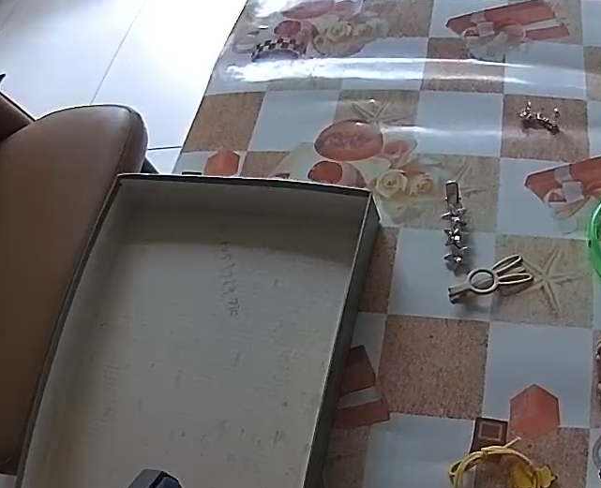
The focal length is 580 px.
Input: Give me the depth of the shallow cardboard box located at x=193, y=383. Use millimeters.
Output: Depth: 379 millimeters.
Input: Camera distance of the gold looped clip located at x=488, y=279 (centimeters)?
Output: The gold looped clip located at x=488, y=279 sits about 35.8 centimeters away.
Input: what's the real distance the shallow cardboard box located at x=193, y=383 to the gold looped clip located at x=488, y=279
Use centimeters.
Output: I'd say 20.8 centimeters.
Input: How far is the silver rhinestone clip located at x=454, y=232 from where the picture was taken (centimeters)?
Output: 37.3 centimeters or so.
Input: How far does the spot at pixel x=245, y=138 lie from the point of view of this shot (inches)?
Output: Approximately 18.6 inches.
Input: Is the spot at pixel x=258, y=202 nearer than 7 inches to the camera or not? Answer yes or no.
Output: no
